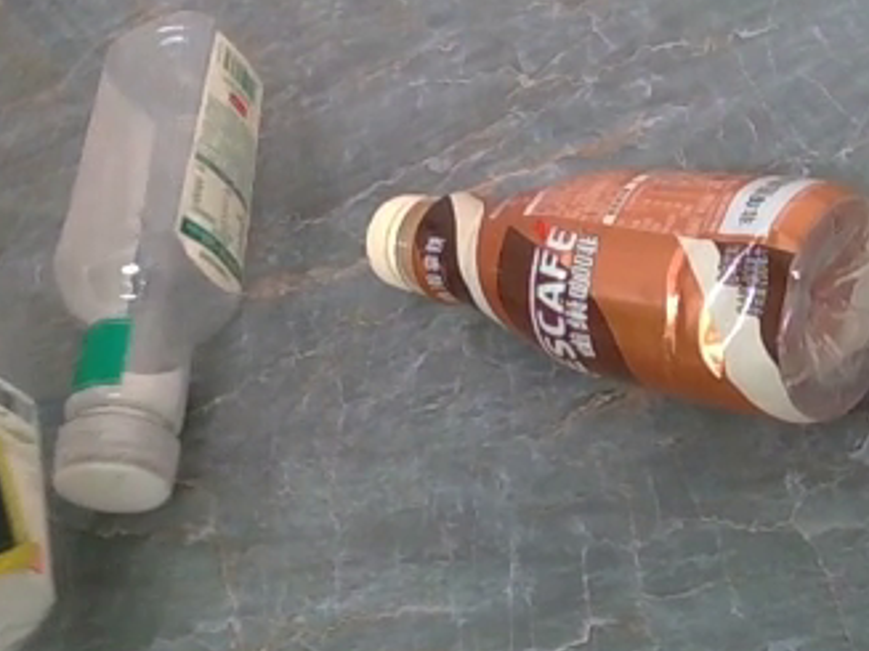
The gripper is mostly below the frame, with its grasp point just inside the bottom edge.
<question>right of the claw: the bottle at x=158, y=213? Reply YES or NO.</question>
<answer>NO</answer>
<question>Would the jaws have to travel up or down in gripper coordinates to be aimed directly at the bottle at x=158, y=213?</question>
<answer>down</answer>
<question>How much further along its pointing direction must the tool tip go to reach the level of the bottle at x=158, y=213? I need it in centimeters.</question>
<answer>27.5 centimeters</answer>
